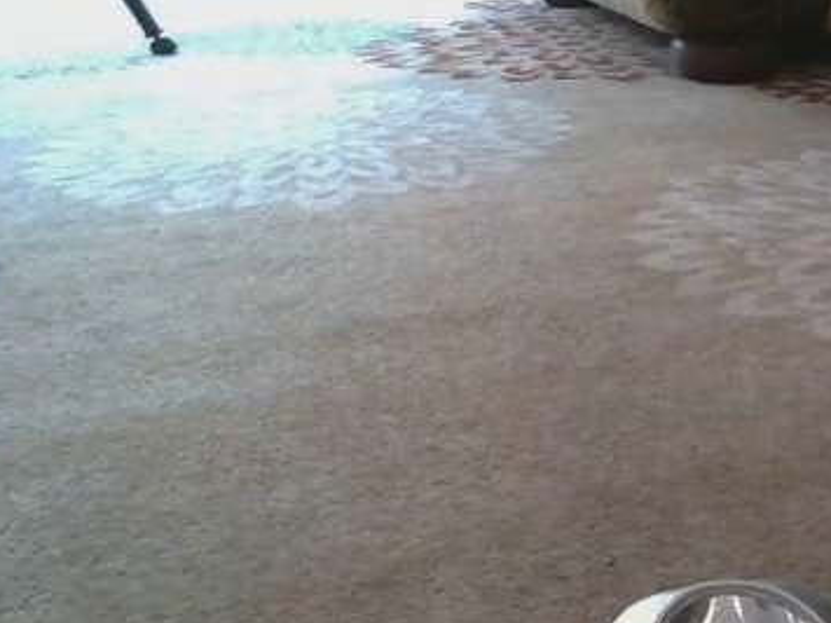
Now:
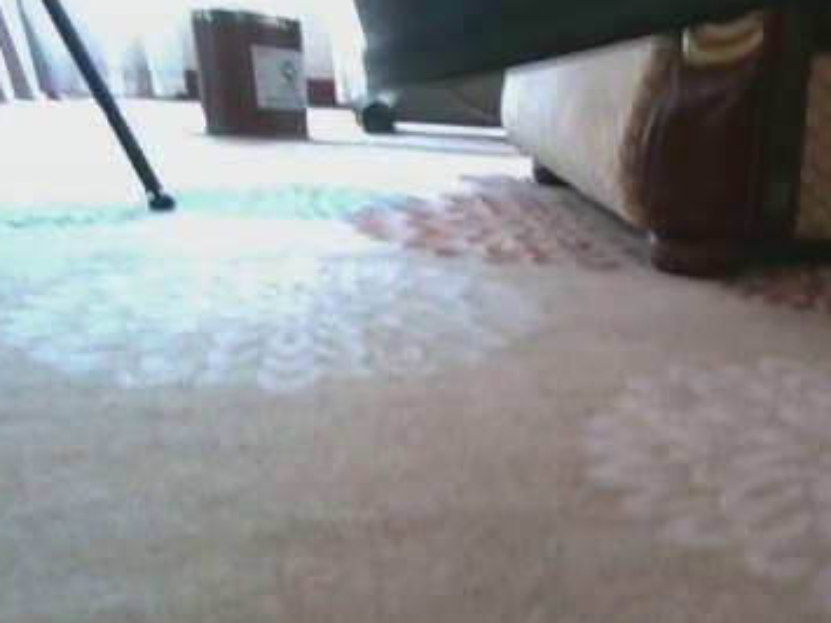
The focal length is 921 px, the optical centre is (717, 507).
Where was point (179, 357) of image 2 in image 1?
[211, 185]
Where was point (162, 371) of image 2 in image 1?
[198, 198]
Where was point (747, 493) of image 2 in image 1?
[805, 270]
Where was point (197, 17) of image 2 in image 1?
out of view
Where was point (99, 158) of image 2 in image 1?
[89, 10]
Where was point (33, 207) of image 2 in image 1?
[34, 59]
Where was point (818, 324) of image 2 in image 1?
out of view
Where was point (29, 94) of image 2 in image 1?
out of view
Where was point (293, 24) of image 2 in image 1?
out of view
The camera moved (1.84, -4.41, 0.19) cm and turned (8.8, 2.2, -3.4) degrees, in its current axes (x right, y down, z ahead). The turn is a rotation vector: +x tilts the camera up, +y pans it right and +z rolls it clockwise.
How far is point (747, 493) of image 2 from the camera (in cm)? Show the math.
Match in image 1: (805, 270)
Lens distortion: small
With the camera's turn undone = (805, 270) rotated by (-8.8, -2.2, 3.4) degrees = (777, 421)
Parallax in y = 421 - 493 = -72 px
Pixels from centre = 421 - 507 = -86 px
Depth = (focal length * move down - pixels from centre * move ahead) / parallax = (921 * (-4.41) - (-86) * 0.19) / (-72) = (-4061.61 - (-16.34)) / (-72) = -4045.27 / (-72) = 56.2 cm
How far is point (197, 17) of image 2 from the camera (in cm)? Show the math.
Match in image 1: out of view, so can't triangulate
Estimated depth ~ 197.3 cm
